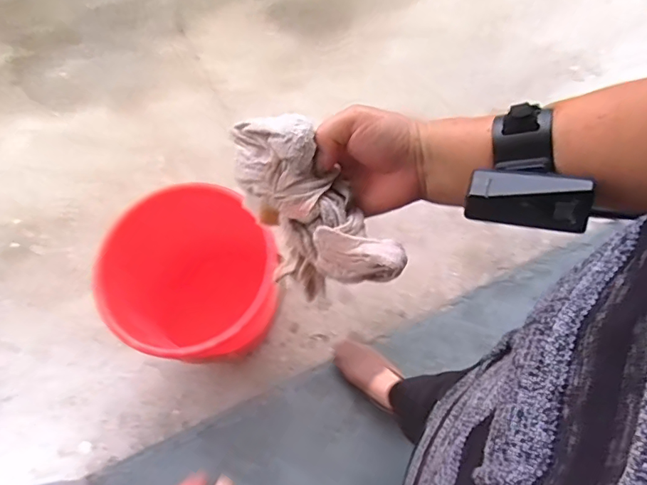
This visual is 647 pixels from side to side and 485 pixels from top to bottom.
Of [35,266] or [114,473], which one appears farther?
[35,266]

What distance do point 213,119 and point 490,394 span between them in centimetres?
127.6

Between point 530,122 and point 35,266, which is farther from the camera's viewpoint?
point 35,266

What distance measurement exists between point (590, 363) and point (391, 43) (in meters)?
1.481

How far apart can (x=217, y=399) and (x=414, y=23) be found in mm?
1258

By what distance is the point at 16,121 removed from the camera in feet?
4.514

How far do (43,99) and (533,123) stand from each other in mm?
1529

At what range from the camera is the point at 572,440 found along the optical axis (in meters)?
0.162

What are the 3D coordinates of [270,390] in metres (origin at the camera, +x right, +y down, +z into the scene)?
(-0.128, 0.354, 1.129)

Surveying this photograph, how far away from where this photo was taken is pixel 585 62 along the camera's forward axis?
137.0 cm

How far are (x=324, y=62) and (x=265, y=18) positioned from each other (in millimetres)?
251

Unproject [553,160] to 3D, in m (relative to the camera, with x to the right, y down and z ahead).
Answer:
(0.145, -0.052, 0.296)

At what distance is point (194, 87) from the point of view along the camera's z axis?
1.500m

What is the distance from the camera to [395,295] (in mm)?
1180

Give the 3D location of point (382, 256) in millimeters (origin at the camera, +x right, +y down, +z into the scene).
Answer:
(41, 10, 326)

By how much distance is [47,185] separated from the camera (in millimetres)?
1320

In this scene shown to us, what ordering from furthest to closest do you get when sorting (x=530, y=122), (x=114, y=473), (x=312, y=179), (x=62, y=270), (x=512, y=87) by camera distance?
(x=512, y=87)
(x=62, y=270)
(x=114, y=473)
(x=312, y=179)
(x=530, y=122)

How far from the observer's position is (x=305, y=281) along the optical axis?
0.399 meters

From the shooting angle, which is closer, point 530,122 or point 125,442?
point 530,122

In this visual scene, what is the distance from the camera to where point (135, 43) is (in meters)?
1.549

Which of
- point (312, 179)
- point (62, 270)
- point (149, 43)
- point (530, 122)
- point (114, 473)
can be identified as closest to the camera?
point (530, 122)

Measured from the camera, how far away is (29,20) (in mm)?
1540

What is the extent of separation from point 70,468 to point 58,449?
0.187 ft
